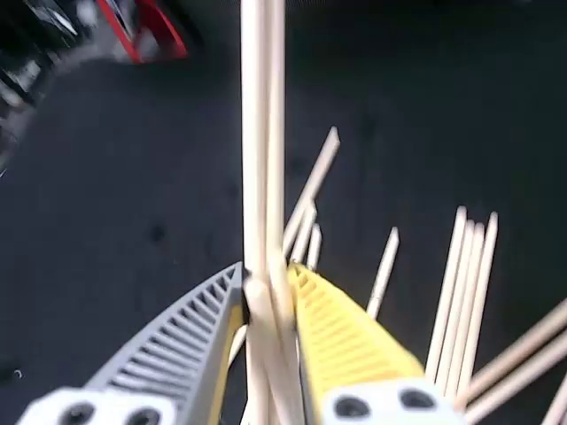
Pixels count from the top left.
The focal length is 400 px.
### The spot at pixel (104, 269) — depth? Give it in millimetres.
321 millimetres

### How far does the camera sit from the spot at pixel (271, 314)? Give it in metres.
0.12 metres

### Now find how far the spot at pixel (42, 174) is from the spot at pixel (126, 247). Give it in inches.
6 inches

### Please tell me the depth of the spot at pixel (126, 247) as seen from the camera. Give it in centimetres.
32 centimetres

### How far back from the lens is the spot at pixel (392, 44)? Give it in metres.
0.35 metres

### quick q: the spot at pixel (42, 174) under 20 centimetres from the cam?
Nope

